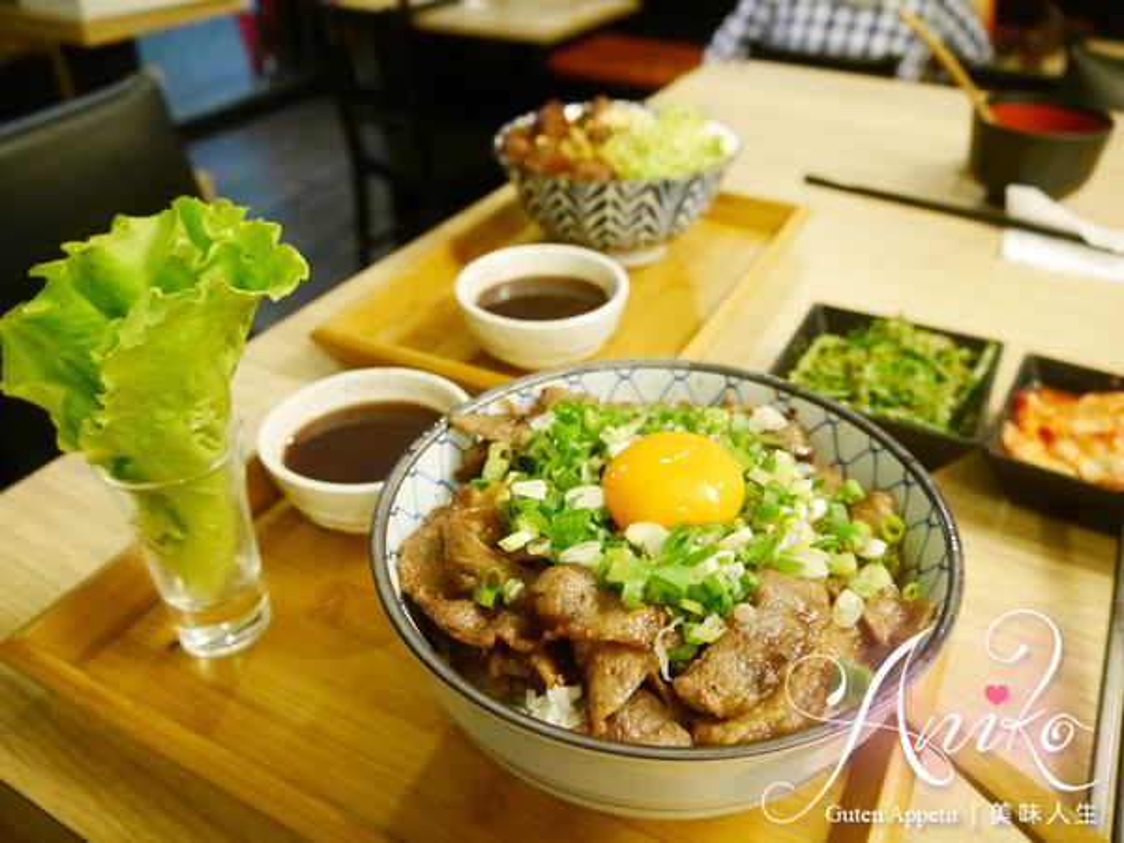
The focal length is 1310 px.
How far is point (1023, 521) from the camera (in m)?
0.541
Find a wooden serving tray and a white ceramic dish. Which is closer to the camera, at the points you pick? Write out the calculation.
Wooden serving tray: pixel (647, 321), depth ~ 69.1 cm
White ceramic dish: pixel (664, 765), depth ~ 38.1 cm
Depths: 38.1 < 69.1
Answer: white ceramic dish
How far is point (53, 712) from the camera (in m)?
0.472
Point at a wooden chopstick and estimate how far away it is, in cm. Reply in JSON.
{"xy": [958, 210], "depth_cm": 78.0}
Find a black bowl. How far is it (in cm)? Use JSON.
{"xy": [903, 431], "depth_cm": 54.7}
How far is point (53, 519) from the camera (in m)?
0.549
